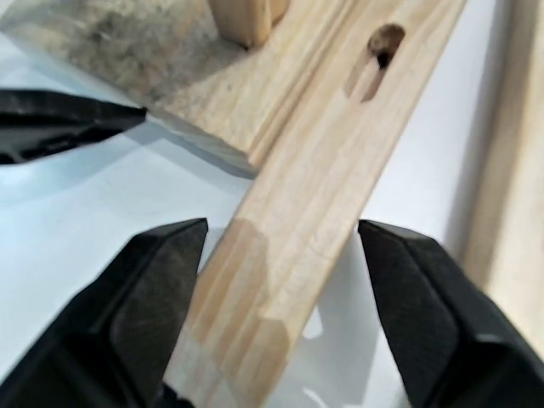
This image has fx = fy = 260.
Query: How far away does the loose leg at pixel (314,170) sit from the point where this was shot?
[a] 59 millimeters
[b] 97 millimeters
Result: b
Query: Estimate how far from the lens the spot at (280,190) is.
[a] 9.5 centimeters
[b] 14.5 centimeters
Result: a
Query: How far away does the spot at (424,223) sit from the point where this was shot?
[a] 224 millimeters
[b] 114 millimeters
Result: b
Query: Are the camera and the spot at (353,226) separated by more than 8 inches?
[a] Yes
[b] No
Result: b
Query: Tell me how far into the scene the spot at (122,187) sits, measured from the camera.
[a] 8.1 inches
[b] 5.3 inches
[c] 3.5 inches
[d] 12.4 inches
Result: b
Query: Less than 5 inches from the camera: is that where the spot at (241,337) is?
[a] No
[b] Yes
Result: b
